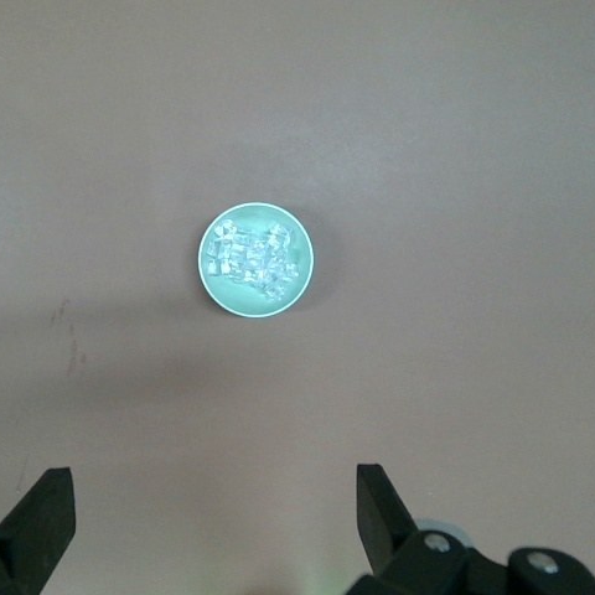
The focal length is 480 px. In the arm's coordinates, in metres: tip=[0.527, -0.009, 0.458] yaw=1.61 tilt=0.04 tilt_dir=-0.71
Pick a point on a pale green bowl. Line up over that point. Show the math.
Pale green bowl: pixel (239, 298)
Where the gripper would land: (244, 297)
Gap right in the picture ≈ -0.005 m
Gap up in the picture ≈ -0.001 m
Picture right, in the arm's axes = (cos(yaw), sin(yaw)) = (cos(1.61), sin(1.61)) = (-0.039, 0.999)
Picture up, in the arm's axes = (-sin(yaw), cos(yaw)) = (-0.999, -0.039)
Move = gap right * picture right + gap up * picture up = -0.005 * (-0.039, 0.999) + (-0.001) * (-0.999, -0.039) = (0.001, -0.005) m
Target = tip + move = (0.527, -0.009) + (0.001, -0.005) = (0.528, -0.014) m
Distance to move = sqrt(0.001^2 + (-0.005)^2) = 0.005 m
Already lined up (within 0.02 m)? 0.005 < 0.02, so yes
